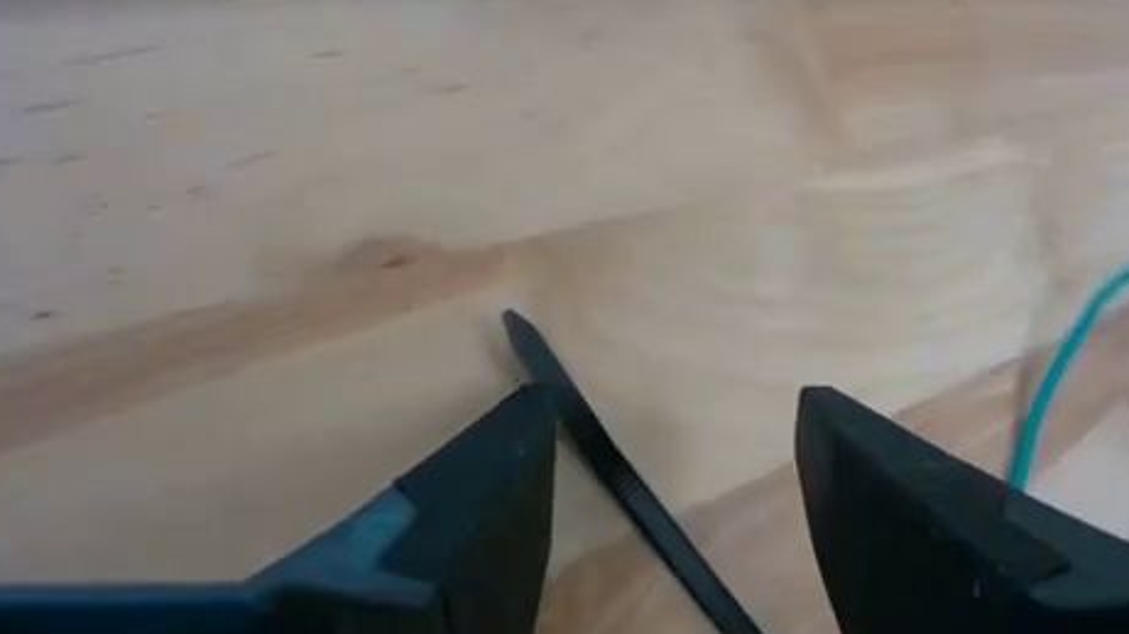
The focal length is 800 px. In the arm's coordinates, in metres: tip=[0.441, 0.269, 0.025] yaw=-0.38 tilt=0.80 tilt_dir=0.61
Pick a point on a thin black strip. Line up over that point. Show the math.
Thin black strip: at (635, 495)
Spot straight below the gripper: (637, 426)
Offset right in the image ≈ -0.001 m
Offset up in the image ≈ -0.010 m
Image right, in the arm's axes = (cos(yaw), sin(yaw)) = (cos(-0.38), sin(-0.38)) = (0.929, -0.371)
Image up, in the arm's axes = (-sin(yaw), cos(yaw)) = (0.371, 0.929)
Move = offset right × image right + offset up × image up = -0.001 × (0.929, -0.371) + (-0.010) × (0.371, 0.929) = (-0.005, -0.009) m
Goal = tip + move = (0.441, 0.269) + (-0.005, -0.009) = (0.436, 0.260) m
Distance to move = √((-0.005)² + (-0.009)²) = 0.010 m
Lined up to begin with (within 0.02 m)? 0.010 < 0.02, so yes
